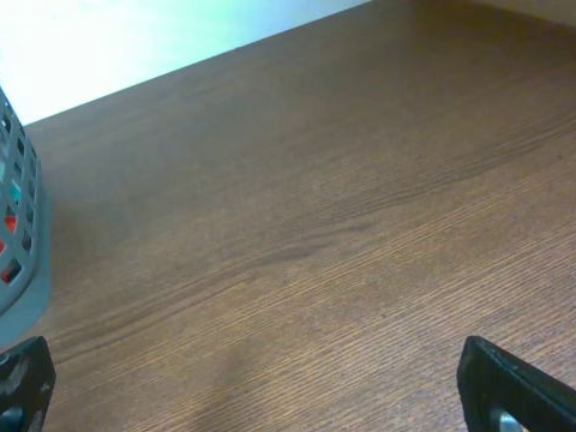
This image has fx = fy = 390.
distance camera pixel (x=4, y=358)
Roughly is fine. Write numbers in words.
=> Seventy-one millimetres.
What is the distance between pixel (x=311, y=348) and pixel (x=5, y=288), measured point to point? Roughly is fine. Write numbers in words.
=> Two hundred nine millimetres.
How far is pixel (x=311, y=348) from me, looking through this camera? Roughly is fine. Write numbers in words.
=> Two hundred forty millimetres.
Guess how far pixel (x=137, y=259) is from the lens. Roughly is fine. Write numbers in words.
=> Three hundred eleven millimetres.
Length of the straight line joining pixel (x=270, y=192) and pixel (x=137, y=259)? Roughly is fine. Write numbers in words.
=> One hundred twenty-seven millimetres.
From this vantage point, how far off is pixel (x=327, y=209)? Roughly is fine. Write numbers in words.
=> Three hundred twenty-three millimetres.
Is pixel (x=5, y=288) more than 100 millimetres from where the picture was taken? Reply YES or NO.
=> YES.
